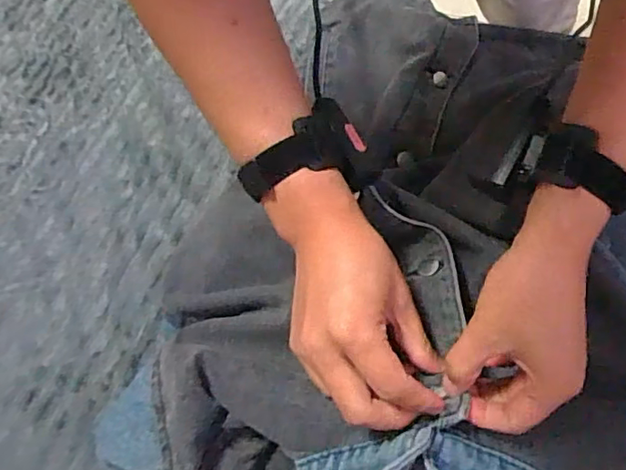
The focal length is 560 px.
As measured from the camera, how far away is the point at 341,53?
0.578 m

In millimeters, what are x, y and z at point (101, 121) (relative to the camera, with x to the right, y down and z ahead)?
(-222, -127, 655)

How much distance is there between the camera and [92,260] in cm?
57.9

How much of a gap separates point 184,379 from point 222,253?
0.421 feet

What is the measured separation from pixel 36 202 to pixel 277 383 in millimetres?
362

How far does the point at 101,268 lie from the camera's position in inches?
22.50

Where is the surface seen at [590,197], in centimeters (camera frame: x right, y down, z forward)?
(14.9, -2.0, 27.7)

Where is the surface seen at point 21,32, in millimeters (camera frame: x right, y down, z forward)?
(-344, -250, 740)

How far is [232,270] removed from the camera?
0.497 m

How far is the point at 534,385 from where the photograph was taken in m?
0.298

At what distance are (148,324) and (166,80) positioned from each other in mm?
279

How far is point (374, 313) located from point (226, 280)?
0.669ft

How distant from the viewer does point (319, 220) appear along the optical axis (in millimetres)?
347

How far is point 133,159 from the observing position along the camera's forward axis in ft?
2.055

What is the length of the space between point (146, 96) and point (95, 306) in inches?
9.42

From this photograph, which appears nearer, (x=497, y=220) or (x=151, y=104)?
(x=497, y=220)

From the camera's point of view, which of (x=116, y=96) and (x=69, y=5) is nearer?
(x=116, y=96)

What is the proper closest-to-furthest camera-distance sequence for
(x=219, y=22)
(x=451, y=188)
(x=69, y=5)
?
(x=219, y=22)
(x=451, y=188)
(x=69, y=5)

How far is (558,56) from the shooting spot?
1.795ft

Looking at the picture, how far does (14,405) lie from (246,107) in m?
0.342

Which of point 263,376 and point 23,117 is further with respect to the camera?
point 23,117

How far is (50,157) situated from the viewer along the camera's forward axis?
640 mm

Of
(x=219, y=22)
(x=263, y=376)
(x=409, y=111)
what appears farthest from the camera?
(x=409, y=111)
